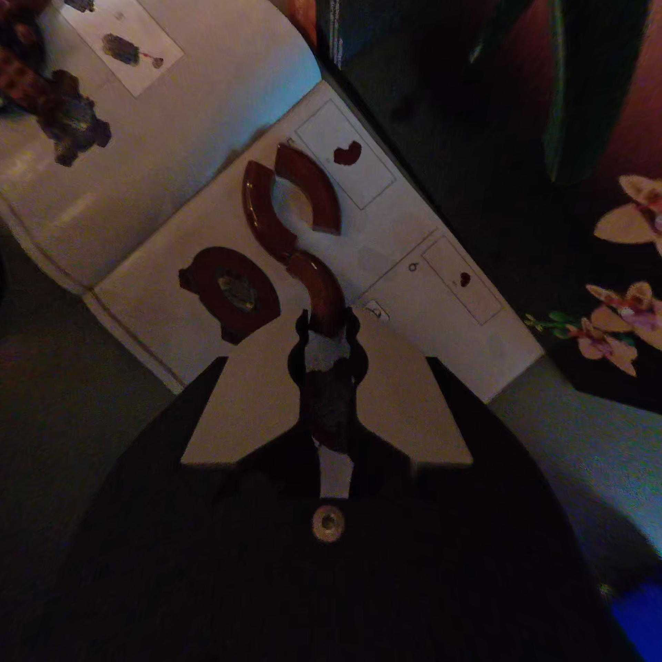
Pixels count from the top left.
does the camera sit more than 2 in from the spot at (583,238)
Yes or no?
Yes.

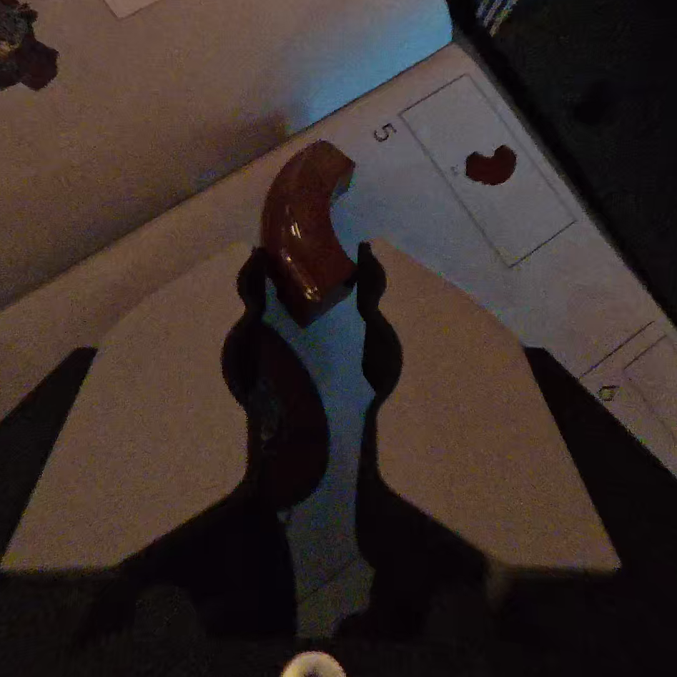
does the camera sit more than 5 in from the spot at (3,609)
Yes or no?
No.

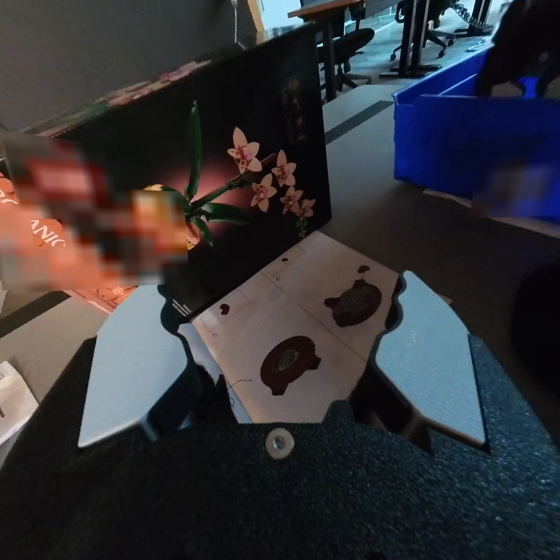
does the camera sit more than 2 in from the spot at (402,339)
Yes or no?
Yes.

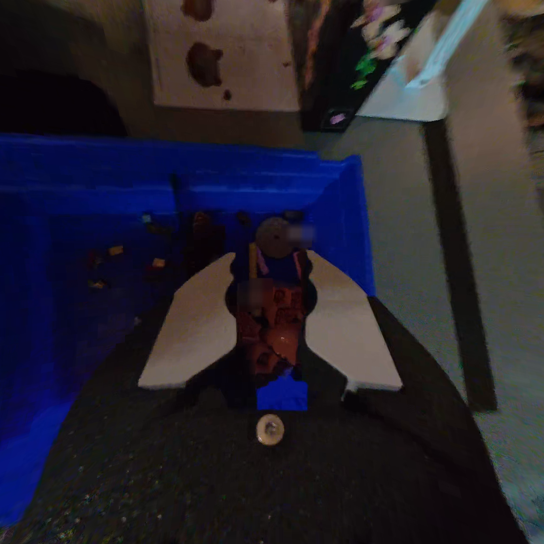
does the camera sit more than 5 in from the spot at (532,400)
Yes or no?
Yes.

